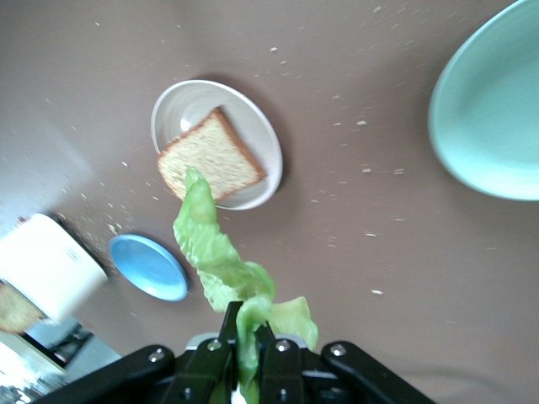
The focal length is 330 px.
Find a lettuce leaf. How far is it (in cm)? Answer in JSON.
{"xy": [229, 279], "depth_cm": 14.4}
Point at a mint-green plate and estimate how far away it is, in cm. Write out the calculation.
Position in the image: (483, 114)
Edge pixels: (483, 25), (483, 192)
Size in the image = 192 - 25 = 167 px
Physical size ≈ 16.4 cm
Depth = focal length * physical size / size in the image = 330 * 16.4 / 167 = 32.4 cm
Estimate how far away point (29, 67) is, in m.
0.52
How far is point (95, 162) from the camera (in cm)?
60.5
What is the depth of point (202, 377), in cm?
9.4
